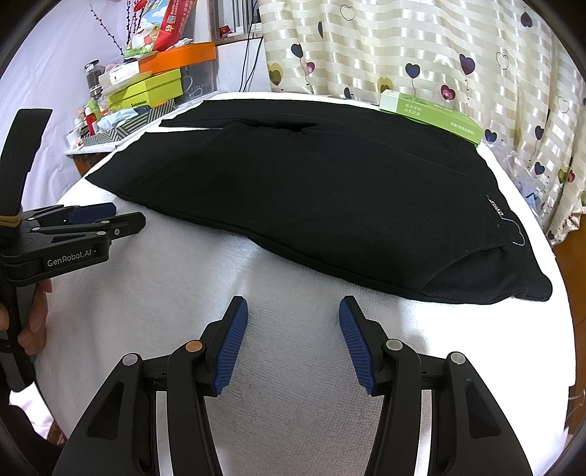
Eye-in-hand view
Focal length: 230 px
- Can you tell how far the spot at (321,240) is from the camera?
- 14.5 centimeters.
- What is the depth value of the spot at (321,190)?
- 18.2 centimeters.
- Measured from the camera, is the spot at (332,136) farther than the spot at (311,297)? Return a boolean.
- True
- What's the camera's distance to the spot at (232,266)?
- 14.4 centimeters.
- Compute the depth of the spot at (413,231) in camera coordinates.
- 14.4 centimeters.
